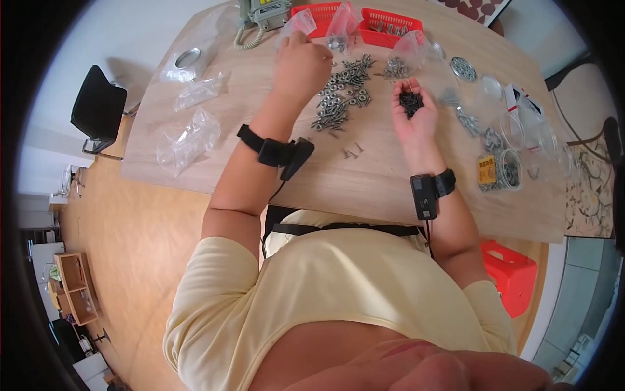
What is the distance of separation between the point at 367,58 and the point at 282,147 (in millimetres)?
318

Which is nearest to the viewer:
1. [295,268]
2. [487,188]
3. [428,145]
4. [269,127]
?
[295,268]

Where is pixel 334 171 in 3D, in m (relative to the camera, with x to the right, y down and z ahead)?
(0.017, -0.063, 0.366)

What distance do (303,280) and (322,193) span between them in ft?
0.656

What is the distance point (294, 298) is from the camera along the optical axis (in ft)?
0.606

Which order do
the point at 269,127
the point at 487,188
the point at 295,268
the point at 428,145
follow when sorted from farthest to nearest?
1. the point at 487,188
2. the point at 428,145
3. the point at 269,127
4. the point at 295,268

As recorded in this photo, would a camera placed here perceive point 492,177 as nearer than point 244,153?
No

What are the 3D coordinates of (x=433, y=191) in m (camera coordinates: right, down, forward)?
(0.161, -0.021, 0.266)

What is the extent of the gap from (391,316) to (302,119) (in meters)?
0.363

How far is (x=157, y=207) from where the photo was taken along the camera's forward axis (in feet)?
3.979

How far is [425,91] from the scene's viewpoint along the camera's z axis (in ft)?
0.895

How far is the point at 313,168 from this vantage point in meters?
0.368

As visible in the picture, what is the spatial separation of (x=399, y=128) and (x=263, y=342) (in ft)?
1.115

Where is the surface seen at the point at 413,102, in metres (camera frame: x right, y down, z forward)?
(0.151, -0.177, 0.285)

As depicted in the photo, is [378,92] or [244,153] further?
[378,92]

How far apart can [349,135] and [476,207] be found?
32.4cm

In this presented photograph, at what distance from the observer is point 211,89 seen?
361 millimetres

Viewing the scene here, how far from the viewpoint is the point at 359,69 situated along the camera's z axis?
1.180 feet

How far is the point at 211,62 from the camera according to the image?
397mm

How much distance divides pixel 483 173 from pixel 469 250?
6.90 inches

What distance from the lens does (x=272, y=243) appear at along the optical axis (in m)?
0.484

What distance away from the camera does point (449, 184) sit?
0.269 meters
